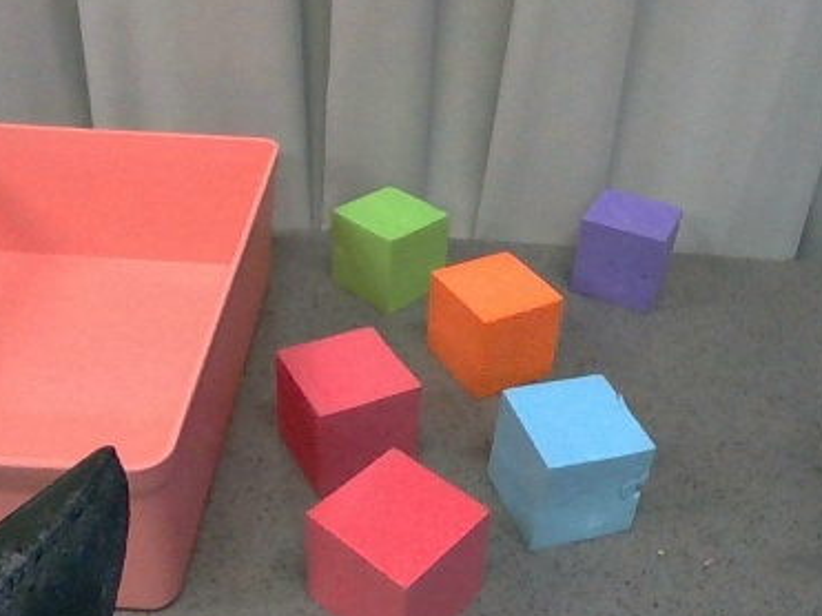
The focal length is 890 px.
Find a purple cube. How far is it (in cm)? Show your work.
Pixel: (628, 231)
Edge pixels: (610, 300), (637, 197)
Apparent size = √((637 - 610)² + (300 - 197)²) = 106 px
Physical size ≈ 7.9 cm
Depth = focal length × physical size / apparent size = 890 × 7.9 / 106 = 66.3 cm
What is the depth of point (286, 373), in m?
0.479
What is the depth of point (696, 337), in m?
0.632
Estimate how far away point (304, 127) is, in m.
0.690
